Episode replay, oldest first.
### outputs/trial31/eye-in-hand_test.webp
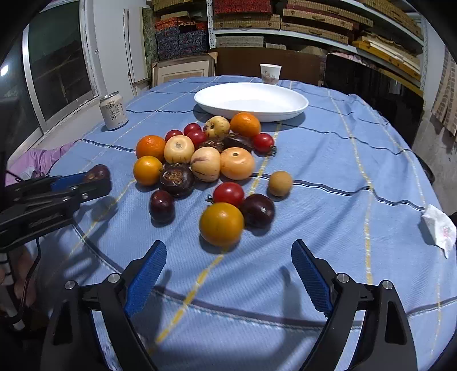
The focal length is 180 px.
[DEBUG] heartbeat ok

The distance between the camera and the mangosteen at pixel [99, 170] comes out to 15.2 cm.
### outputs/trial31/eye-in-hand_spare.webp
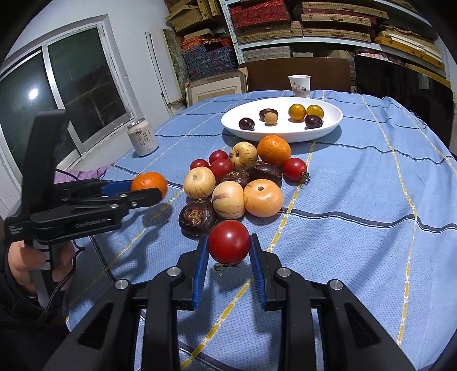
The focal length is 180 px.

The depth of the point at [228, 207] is 17.0 cm.
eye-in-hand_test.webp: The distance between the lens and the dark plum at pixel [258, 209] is 15.2 cm.
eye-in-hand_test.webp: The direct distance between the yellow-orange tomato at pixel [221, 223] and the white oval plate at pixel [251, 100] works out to 37.6 cm.
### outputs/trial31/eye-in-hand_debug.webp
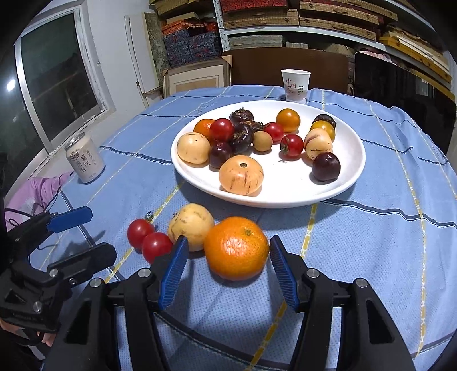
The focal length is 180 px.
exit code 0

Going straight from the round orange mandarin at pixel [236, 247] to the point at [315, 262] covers 7.4 cm.
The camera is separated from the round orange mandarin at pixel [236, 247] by 10.9 cm.
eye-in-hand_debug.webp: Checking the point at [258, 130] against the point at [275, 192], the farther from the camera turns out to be the point at [258, 130].
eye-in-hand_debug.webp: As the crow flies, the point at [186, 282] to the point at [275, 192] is 12.0 cm.
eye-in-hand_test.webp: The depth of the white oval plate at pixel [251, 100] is 39.8 cm.
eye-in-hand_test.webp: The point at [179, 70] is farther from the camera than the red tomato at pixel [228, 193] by 105.0 cm.
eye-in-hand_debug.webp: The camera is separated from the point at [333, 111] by 32.6 cm.
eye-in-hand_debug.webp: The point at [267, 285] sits 12.3 cm from the camera.
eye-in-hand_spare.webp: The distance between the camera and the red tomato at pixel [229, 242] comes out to 10.8 cm.
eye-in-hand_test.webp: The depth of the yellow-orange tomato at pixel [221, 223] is 13.6 cm.
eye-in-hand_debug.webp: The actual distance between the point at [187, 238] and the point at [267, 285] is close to 7.3 cm.
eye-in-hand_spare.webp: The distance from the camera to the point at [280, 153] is 21.5 cm.
